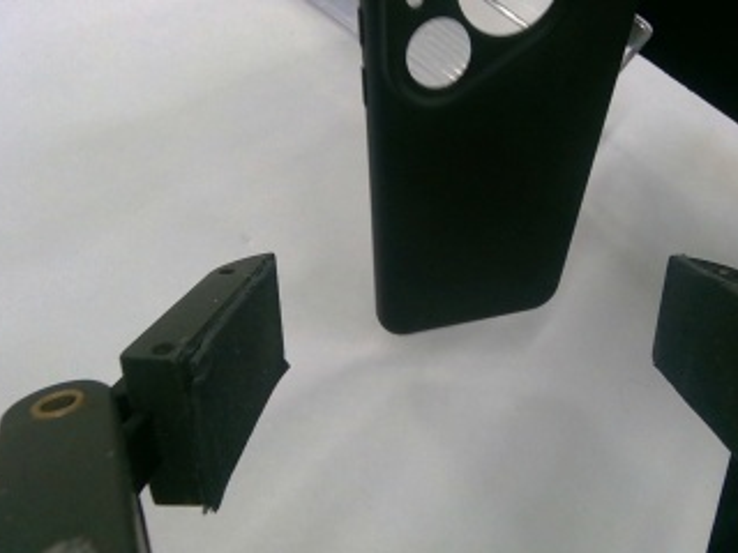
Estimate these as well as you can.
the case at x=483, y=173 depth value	6.3 in
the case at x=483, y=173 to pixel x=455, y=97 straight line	1.1 in
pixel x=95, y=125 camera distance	9.9 in
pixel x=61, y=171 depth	9.2 in
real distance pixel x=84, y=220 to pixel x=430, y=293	5.9 in
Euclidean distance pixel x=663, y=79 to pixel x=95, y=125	17.0 in
